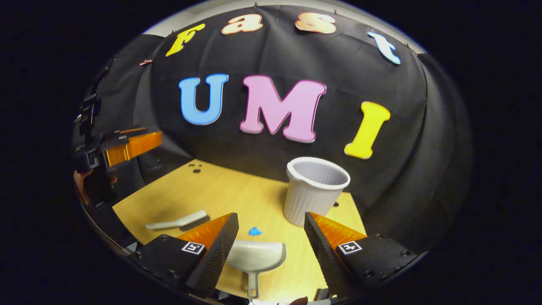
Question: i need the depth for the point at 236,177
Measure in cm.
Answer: 76.4 cm

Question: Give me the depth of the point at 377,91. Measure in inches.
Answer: 14.9 in

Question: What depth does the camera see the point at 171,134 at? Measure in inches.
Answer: 28.8 in

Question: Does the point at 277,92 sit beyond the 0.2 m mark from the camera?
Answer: yes

